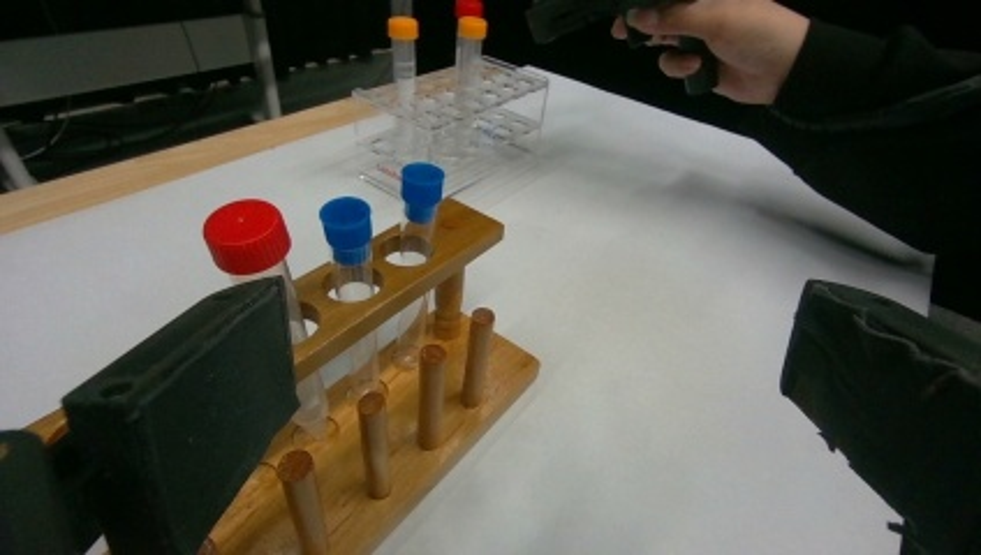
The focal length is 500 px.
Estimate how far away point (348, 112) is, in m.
0.57
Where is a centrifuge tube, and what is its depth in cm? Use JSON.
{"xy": [246, 237], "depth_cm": 13.3}
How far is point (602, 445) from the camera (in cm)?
24.6
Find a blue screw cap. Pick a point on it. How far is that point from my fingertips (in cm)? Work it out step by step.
Where the fingertips would meet: pixel (533, 311), depth ≈ 11.4 cm
Blue screw cap: pixel (424, 176), depth ≈ 18.8 cm
Forward = object depth − fingertip depth = 18.8 − 11.4 = 7.4 cm
Right of the fingertips ≈ -3.4 cm
Down from the fingertips ≈ -4.5 cm
Straight-line distance = √(forward² + right² + down²) = √(7.4² + (-3.4)² + (-4.5)²) = 9.3 cm
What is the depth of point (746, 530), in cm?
21.8
